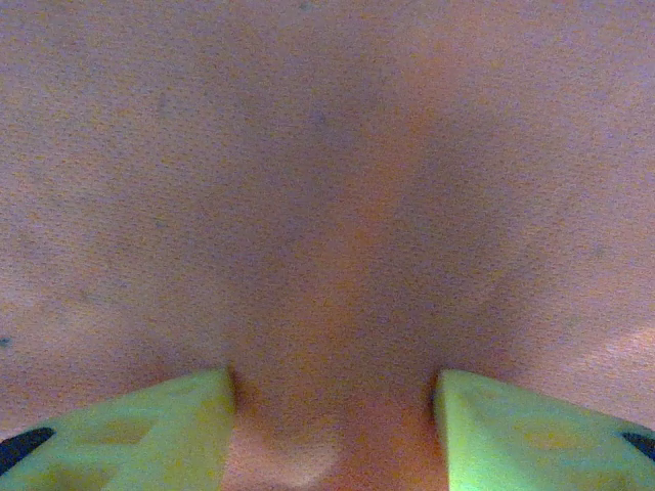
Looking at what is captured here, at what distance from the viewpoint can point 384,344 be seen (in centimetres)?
9.1

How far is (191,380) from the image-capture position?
83mm

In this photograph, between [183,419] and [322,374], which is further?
[322,374]

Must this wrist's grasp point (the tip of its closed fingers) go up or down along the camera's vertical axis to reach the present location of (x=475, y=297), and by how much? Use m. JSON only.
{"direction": "up", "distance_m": 0.023}

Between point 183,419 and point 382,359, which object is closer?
point 183,419

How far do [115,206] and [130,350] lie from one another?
1.37 inches

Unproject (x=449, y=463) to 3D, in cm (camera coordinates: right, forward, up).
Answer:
(2.6, 8.4, -4.6)

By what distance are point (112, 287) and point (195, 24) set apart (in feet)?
0.20

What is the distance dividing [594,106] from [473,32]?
28 millimetres

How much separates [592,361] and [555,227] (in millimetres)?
33

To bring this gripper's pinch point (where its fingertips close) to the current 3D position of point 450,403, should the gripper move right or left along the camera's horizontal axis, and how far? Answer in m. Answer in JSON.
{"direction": "right", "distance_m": 0.024}

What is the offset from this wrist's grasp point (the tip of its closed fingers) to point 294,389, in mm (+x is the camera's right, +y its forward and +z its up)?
(-9, 2, 0)

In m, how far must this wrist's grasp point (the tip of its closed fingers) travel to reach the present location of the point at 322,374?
0.004

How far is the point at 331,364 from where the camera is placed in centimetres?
9.3

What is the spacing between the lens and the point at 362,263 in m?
0.09

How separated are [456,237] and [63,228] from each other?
3.48 inches

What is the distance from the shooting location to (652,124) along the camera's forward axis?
7.9 centimetres

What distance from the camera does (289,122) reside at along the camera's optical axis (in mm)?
83

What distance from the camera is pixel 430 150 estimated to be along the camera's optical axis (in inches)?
3.25

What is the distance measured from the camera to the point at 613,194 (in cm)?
8.2

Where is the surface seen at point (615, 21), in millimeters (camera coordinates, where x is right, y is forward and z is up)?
(55, 76, 43)

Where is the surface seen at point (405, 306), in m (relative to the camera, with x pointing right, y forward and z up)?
(0.018, 0.089, -0.014)

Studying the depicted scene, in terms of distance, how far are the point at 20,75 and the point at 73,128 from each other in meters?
0.01

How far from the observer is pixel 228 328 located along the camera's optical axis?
0.09m

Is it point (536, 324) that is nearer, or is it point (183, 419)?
point (183, 419)
